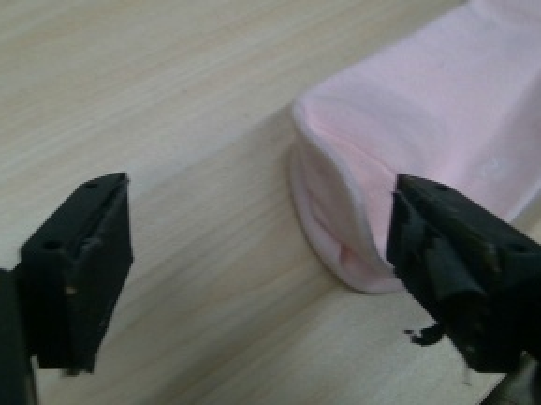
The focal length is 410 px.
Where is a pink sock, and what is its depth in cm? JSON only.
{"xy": [480, 109], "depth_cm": 15.3}
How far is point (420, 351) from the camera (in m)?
0.116
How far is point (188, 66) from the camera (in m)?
0.153
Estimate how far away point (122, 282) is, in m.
0.089
